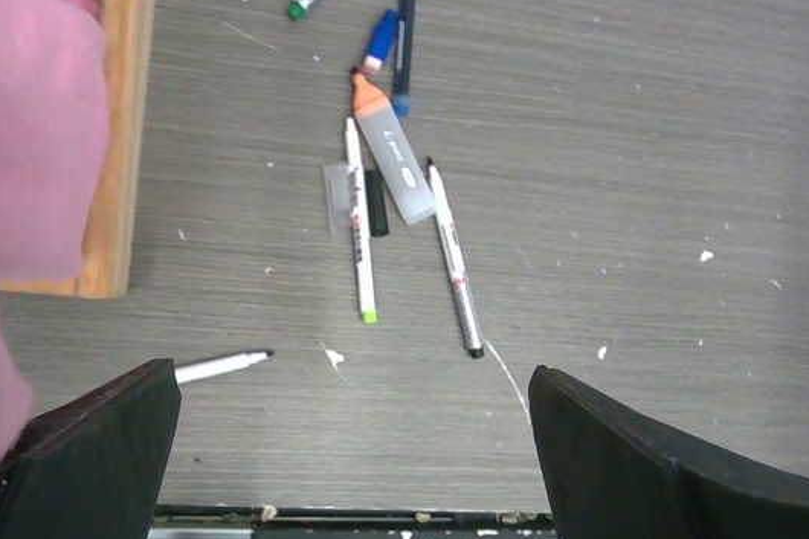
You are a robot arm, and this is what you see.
where is the orange-tipped grey marker at (380, 125) relative to the white pen at (444, 217) in camera left/right, up/down, forward/back terms?
a. 4.2cm left, 5.4cm up, 1.7cm back b. 4.2cm left, 5.4cm down, 1.7cm back c. 4.2cm right, 5.4cm up, 1.7cm back d. 4.2cm right, 5.4cm down, 1.7cm back
a. 4.2cm left, 5.4cm up, 1.7cm back

Would the fingertips move past the blue cap at (383, 35) with the gripper advancing 10cm?
a. Yes b. No
b. No

Along the horizontal axis, is the end effector left of the blue cap at (383, 35)?
a. No b. Yes
b. Yes

